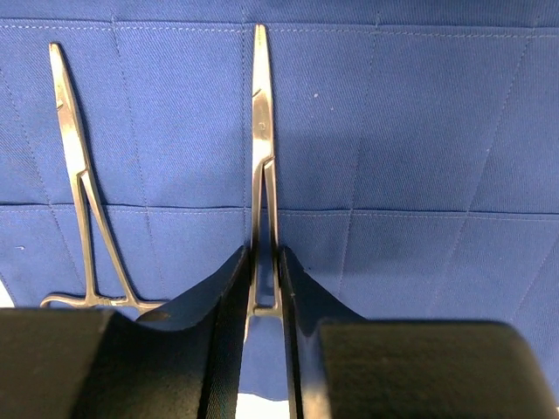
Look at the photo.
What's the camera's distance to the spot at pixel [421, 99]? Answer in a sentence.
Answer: The estimated depth of the spot at pixel [421, 99] from the camera is 4.5in.
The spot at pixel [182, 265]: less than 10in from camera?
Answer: yes
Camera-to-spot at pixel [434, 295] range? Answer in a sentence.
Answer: The range from the camera to the spot at pixel [434, 295] is 6.4in.
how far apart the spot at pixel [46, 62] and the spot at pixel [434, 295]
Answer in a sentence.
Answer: The distance of the spot at pixel [46, 62] from the spot at pixel [434, 295] is about 7.2in.
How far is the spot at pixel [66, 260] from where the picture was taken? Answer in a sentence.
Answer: From where the picture was taken, the spot at pixel [66, 260] is about 6.0in away.
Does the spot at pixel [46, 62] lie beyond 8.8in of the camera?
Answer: no
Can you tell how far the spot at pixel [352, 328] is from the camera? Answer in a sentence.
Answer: The camera sees the spot at pixel [352, 328] at a depth of 1.5in.
